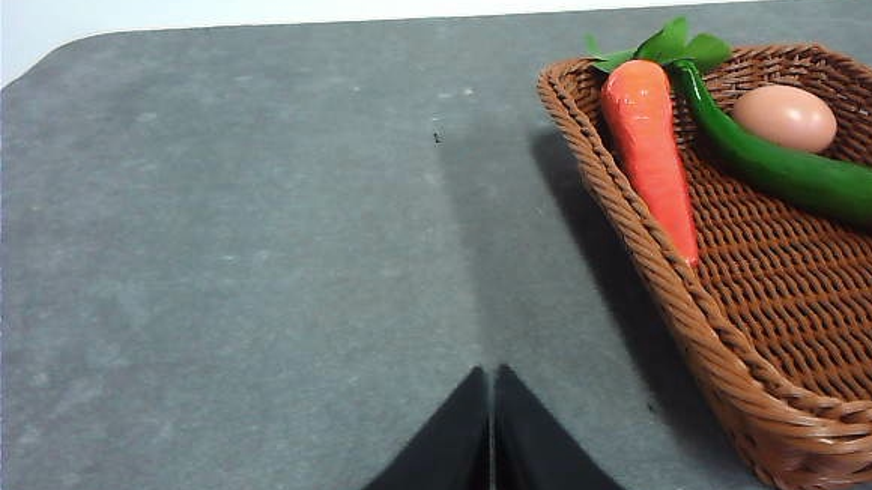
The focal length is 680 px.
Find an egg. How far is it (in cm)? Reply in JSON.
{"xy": [782, 116], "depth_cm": 40.0}
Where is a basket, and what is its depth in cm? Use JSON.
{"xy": [782, 293], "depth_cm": 31.4}
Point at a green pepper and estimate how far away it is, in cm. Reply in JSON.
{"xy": [814, 178], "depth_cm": 35.6}
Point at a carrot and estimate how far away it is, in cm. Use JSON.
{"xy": [654, 154], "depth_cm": 35.0}
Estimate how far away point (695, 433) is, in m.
0.263
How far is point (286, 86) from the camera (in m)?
0.567
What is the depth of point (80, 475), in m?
0.253
